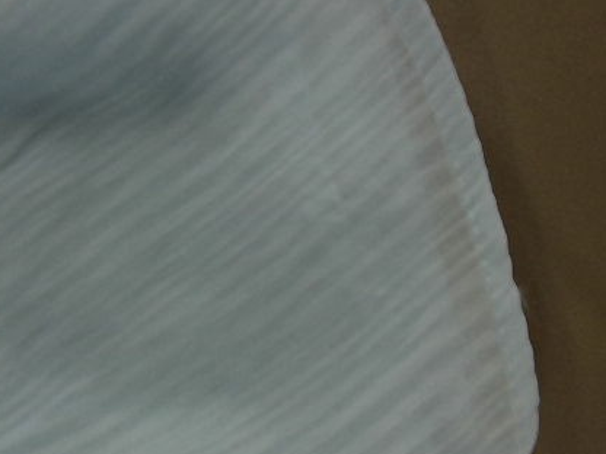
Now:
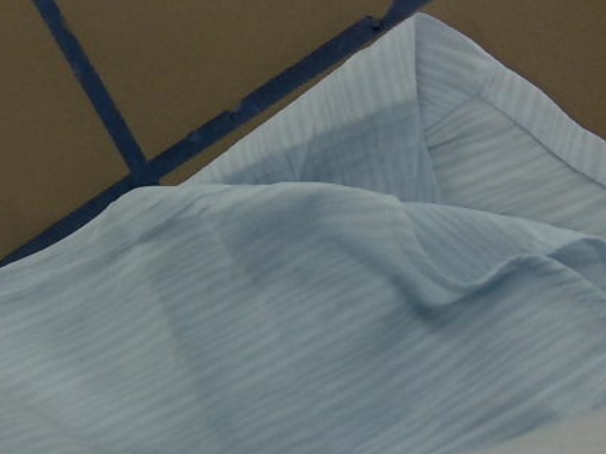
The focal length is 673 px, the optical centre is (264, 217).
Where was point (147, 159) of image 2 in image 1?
out of view
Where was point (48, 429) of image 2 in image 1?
out of view
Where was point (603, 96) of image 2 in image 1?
out of view
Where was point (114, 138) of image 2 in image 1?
out of view
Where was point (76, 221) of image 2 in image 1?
out of view
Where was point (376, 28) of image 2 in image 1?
out of view
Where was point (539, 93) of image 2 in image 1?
out of view
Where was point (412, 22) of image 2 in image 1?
out of view
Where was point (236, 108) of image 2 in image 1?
out of view
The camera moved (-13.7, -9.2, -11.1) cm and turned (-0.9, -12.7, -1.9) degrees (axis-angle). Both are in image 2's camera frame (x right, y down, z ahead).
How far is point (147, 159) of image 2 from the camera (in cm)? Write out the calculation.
Match in image 1: out of view, so can't triangulate
Depth ≈ 31.3 cm
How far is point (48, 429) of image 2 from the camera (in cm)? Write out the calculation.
Match in image 1: out of view, so can't triangulate
Depth ≈ 32.8 cm
